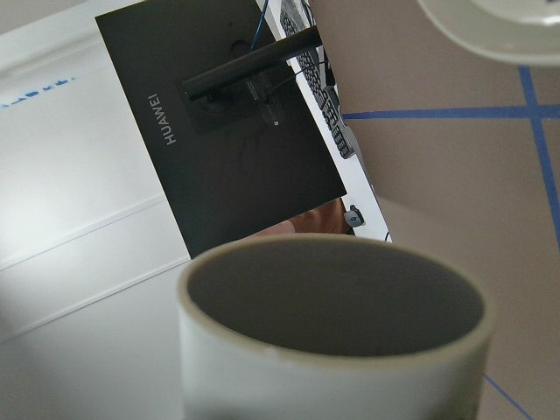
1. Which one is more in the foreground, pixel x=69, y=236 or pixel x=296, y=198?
pixel x=296, y=198
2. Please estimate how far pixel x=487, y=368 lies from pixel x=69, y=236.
about 98.4 inches
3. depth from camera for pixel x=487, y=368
about 22.5 inches
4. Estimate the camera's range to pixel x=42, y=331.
about 100.9 inches
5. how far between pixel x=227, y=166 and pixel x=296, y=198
about 5.6 inches
